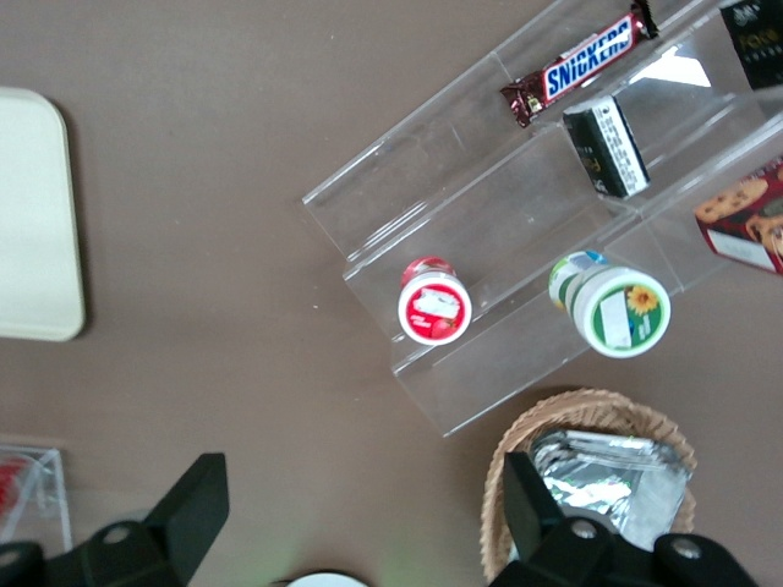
If you cut the picture in two and binned the half without the green gum near (623, 310), which half, right or left, did you bin? Left.
Numbering them 1 and 2 from the right in this photo, which gets number 1, the green gum near (623, 310) or the red-lidded bottle near (434, 302)? The green gum.
